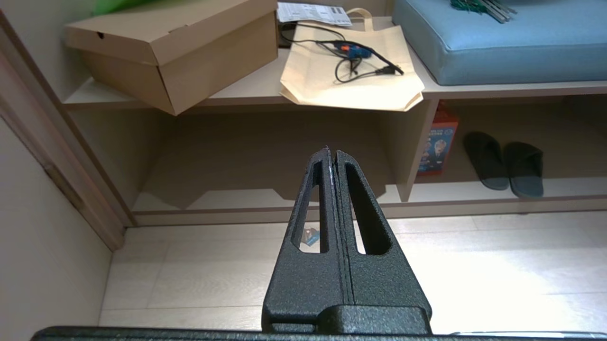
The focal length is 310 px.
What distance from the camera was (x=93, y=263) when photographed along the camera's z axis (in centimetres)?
78.9

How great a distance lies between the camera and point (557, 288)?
0.780 meters

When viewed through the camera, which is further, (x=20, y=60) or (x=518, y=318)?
(x=518, y=318)

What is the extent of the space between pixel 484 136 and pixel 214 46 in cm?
94.7

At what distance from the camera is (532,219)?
3.071ft

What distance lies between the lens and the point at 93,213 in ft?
2.602

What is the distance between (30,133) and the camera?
0.633m

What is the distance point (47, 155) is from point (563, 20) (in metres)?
1.175

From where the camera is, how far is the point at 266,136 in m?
1.120

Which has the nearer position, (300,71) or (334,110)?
(300,71)

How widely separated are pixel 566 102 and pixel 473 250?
86.0 cm

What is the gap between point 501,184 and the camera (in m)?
0.929

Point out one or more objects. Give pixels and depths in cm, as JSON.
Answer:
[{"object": "dark blue-grey slippers", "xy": [501, 166], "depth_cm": 97.2}]

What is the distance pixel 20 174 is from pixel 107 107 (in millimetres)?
212

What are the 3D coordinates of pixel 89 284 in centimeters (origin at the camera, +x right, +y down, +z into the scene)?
(-53.2, 27.6, 75.8)

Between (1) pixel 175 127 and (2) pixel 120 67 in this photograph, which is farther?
(1) pixel 175 127

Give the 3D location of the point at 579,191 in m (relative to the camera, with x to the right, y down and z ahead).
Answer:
(0.822, 0.055, 0.916)

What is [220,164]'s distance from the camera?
3.367ft
